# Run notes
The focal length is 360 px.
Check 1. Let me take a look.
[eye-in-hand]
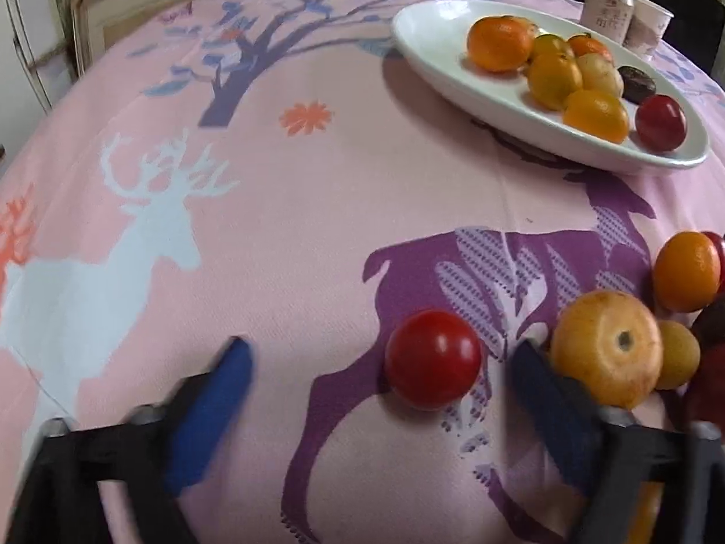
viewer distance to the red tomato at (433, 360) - 9.3 centimeters
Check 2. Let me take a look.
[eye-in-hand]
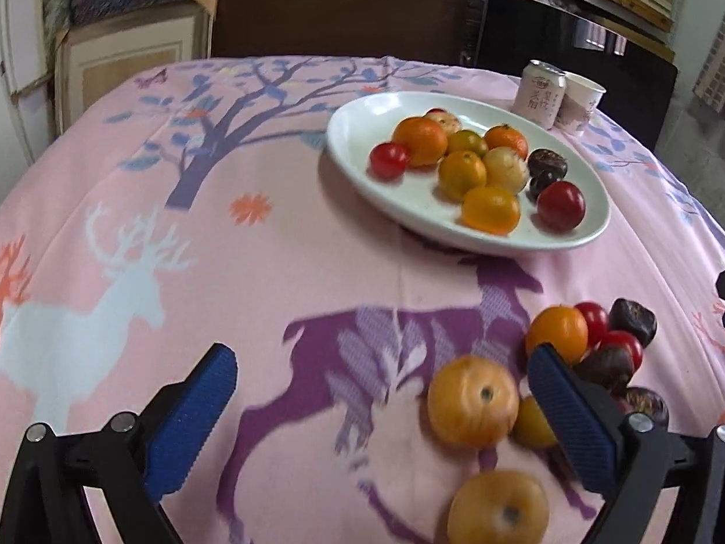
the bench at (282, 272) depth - 21.0 centimeters
